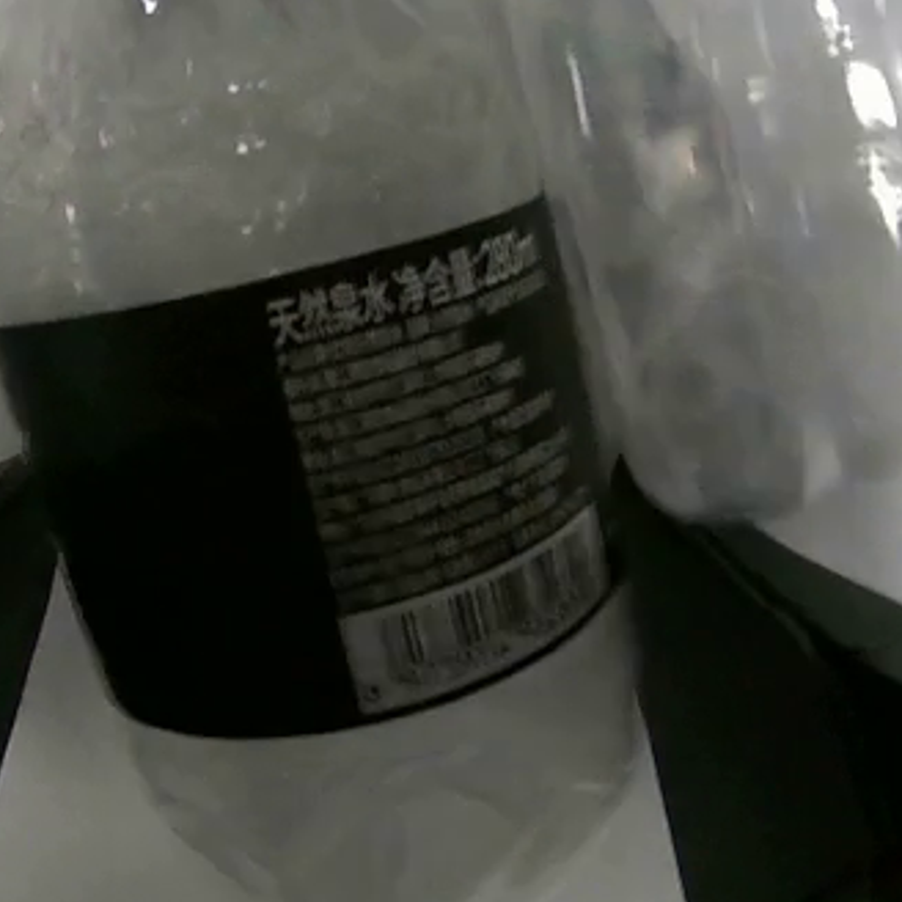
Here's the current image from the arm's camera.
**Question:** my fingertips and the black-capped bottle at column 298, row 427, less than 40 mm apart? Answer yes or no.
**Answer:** No.

